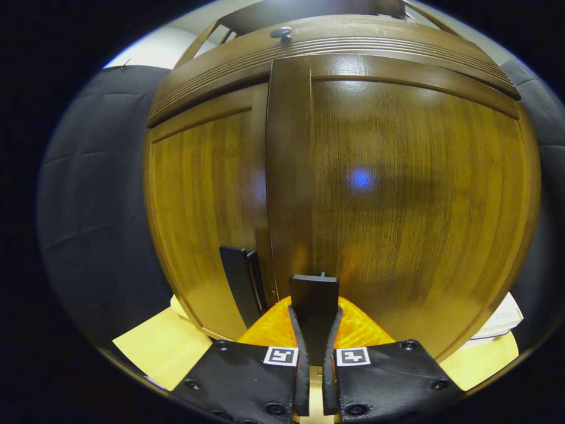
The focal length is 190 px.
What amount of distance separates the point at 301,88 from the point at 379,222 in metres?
0.118

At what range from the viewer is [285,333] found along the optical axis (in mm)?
82

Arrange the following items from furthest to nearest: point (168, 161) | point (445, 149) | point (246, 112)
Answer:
point (168, 161) > point (246, 112) > point (445, 149)

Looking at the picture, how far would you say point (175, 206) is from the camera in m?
0.187

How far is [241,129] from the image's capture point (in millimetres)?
130

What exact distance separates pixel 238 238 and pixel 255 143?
0.286 ft

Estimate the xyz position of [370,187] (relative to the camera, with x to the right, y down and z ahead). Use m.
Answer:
(0.054, -0.018, 0.107)

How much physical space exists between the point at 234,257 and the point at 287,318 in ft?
0.222

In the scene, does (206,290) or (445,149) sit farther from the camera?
(206,290)

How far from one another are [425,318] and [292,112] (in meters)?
0.232

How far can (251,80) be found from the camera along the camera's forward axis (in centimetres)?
11.7

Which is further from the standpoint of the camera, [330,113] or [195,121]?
[195,121]

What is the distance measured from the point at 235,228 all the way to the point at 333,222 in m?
0.080

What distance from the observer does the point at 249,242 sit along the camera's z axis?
15.2cm

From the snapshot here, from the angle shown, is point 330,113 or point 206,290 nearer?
point 330,113

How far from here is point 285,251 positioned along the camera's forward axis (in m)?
0.136

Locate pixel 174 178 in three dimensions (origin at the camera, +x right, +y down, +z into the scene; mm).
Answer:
(-119, -40, 178)

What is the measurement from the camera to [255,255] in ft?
0.487

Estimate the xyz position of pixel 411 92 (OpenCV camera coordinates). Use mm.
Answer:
(77, -91, 77)

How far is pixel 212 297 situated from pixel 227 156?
195mm

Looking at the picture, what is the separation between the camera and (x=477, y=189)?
0.240 feet

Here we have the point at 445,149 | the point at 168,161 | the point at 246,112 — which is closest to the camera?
the point at 445,149

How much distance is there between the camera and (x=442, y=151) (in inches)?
3.14
